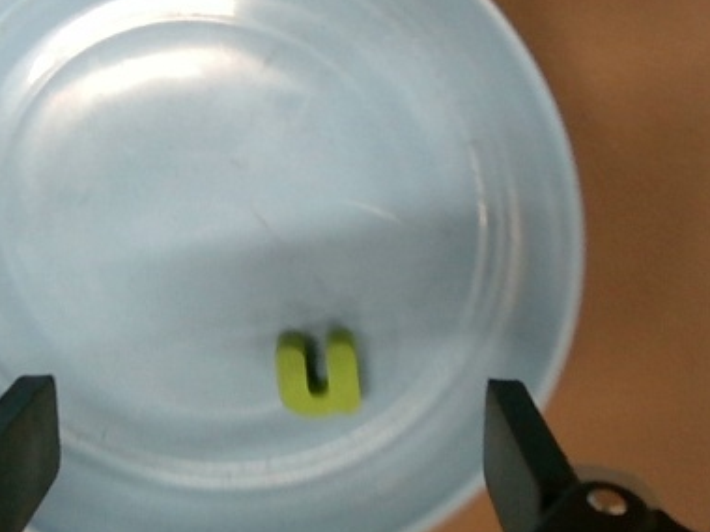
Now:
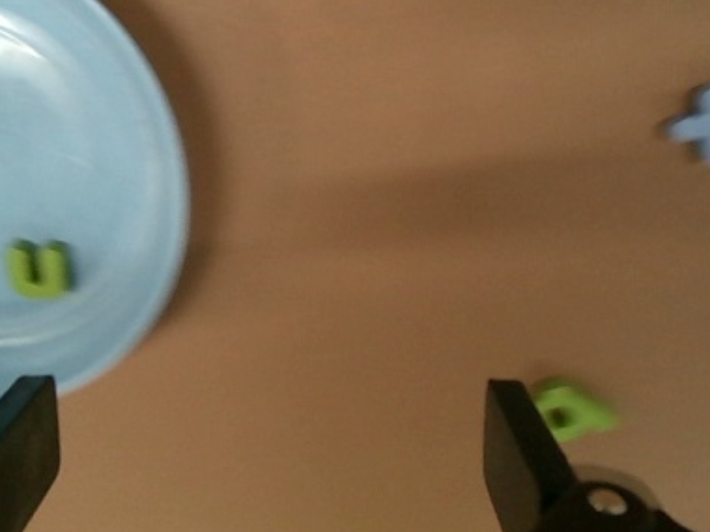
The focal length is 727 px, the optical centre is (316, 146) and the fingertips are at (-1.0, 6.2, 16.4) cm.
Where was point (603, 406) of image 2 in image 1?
out of view
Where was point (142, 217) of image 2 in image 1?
[479, 284]
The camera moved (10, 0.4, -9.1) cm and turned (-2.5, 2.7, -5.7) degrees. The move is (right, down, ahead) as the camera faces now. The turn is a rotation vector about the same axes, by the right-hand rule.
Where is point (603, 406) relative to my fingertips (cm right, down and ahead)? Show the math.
Same point in image 1: out of view, so can't triangulate
Estimated depth ≈ 31.0 cm
Right of the camera ≈ 12.4 cm
Down from the camera ≈ 11.2 cm
From the fingertips = (right, down, depth) − fingertips = (12.4, 11.2, 31.0) − (-1.0, 6.2, 16.4) = (13.4, 5.0, 14.6) cm
Between the fingers? no
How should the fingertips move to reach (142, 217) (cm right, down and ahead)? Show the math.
Same point in image 1: (479, 284)
Lens distortion: small
Without the rotation = (479, 284) rotated by (2.5, -2.7, 5.7) degrees = (430, 264)
Shift in x = 430 − 142 = 288 px
Pixels from centre = 430 − 316 = 114 px
Depth = (focal length × move right − pixels from centre × move ahead) ÷ shift = (727 × 10 − 114 × (-9.1)) ÷ 288 = (7270 − (-1037.4)) ÷ 288 = 8307.4 ÷ 288 = 28.8 cm
Right of the camera = (x − centre x) × depth ÷ focal length = (142 − 316) × 28.8 ÷ 727 = -6.9 cm
Down from the camera = (y − centre y) × depth ÷ focal length = (217 − 146) × 28.8 ÷ 727 = 2.8 cm
From the fingertips = (right, down, depth) − fingertips = (-6.9, 2.8, 28.8) − (-1.0, 6.2, 16.4) = (-5.9, -3.4, 12.4) cm
Between the fingers? no
